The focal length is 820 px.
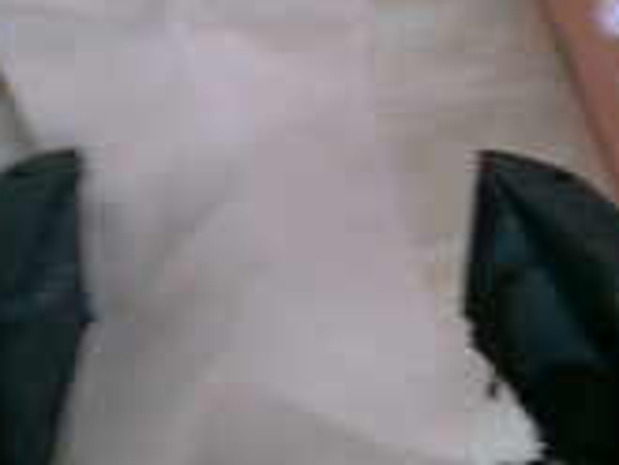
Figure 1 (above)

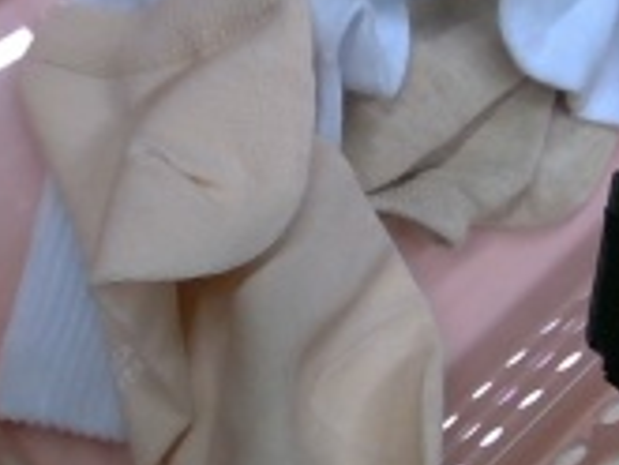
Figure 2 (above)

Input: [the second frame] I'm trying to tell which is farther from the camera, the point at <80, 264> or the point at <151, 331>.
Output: the point at <80, 264>
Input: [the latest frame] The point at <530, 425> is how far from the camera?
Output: roughly 20 centimetres
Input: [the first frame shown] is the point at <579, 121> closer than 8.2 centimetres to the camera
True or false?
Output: false
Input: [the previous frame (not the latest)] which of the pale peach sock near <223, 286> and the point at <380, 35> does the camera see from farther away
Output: the point at <380, 35>
